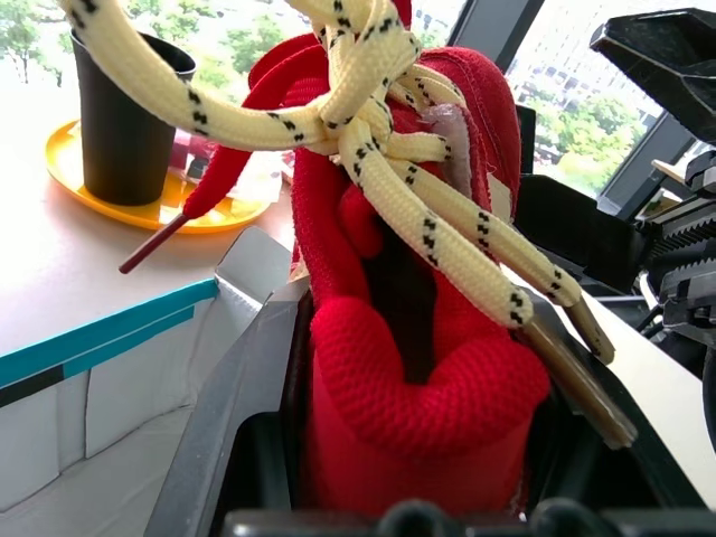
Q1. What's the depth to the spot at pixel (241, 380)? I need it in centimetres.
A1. 6.4 cm, roughly.

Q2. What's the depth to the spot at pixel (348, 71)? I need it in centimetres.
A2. 6.1 cm, roughly.

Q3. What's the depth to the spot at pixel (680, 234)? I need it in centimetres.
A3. 15.2 cm, roughly.

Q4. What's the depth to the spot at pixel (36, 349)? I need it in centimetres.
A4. 15.5 cm, roughly.

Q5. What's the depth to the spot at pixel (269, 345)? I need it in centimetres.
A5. 6.8 cm, roughly.

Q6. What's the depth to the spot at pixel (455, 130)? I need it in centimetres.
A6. 7.5 cm, roughly.

